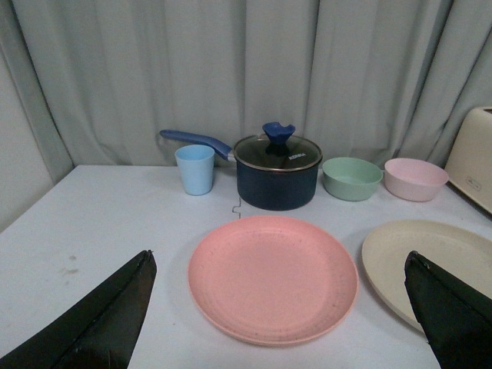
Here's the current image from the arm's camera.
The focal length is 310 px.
What's the range from the camera to the pink plate near (272, 280)? Measure in metres. Roughly is fine.
=> 0.43
